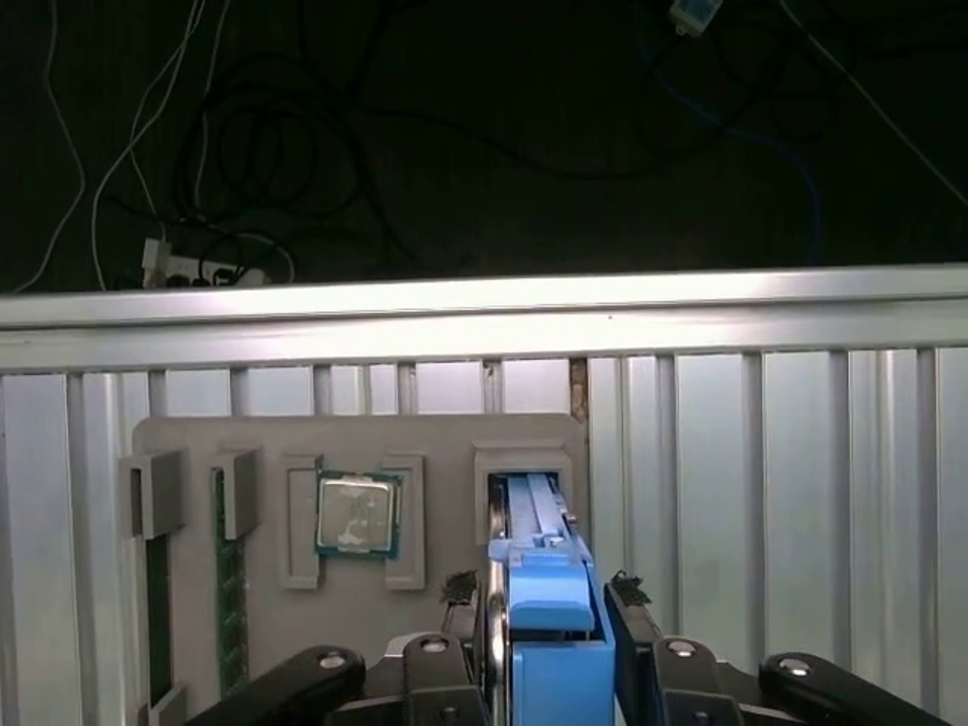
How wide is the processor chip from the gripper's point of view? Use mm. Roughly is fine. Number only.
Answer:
35
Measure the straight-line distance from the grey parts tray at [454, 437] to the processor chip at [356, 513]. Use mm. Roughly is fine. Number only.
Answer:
54
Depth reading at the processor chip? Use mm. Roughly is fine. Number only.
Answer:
259
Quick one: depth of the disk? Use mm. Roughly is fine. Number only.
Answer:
119
